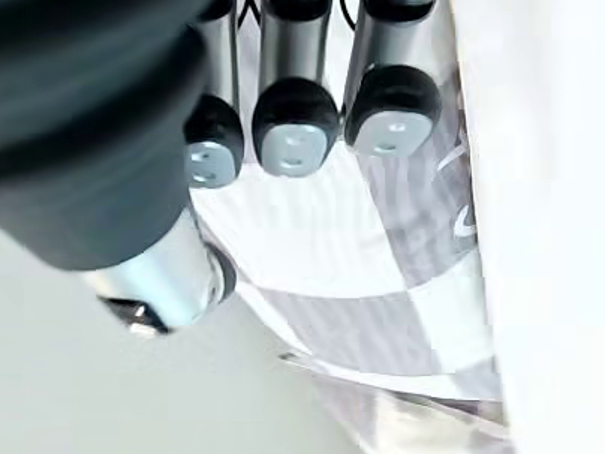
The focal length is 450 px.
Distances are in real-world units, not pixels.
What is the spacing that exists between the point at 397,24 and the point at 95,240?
0.082m

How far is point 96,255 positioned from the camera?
0.293 feet

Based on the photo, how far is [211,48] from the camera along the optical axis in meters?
0.107

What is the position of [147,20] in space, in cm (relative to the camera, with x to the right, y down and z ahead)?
(-1.9, -2.5, 5.3)

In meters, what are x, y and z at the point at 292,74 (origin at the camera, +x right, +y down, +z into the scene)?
(-0.003, -0.041, 0.121)

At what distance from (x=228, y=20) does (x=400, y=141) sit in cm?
5.2

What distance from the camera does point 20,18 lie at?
0.146 ft

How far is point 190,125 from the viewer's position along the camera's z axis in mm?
113

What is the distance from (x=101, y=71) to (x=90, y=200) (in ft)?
0.080

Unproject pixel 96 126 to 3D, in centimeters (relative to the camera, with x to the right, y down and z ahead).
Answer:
(-2.8, -1.4, 5.9)

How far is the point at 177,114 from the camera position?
68 millimetres

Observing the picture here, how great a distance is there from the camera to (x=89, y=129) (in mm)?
59

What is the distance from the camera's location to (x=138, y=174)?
72mm

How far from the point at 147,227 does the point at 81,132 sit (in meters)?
0.034

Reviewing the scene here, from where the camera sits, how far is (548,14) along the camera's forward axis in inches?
8.80

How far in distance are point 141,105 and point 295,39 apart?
0.217 feet

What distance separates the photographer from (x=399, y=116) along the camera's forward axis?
112mm
